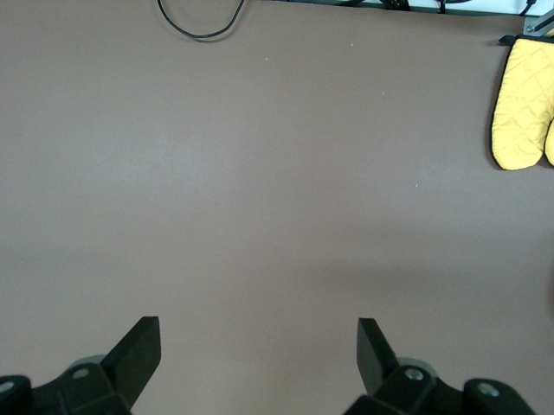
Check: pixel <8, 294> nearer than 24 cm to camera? no
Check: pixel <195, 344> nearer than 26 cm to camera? no
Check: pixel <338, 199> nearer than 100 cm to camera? yes
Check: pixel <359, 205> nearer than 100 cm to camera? yes
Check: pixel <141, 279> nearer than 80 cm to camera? yes
